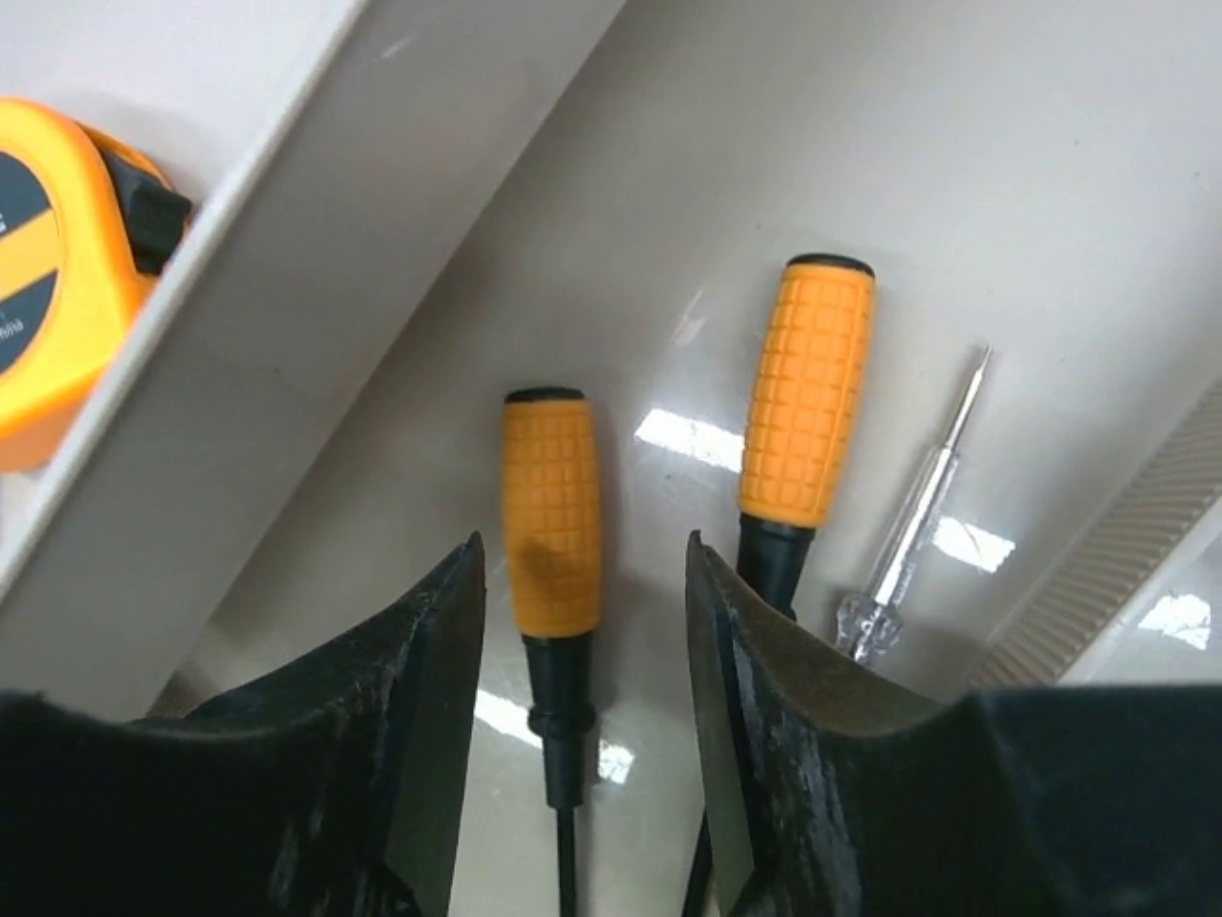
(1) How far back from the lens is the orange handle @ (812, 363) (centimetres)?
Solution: 14.9 cm
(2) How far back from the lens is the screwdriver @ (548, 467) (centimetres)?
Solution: 16.1 cm
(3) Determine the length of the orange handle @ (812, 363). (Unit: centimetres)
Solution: 5.4 cm
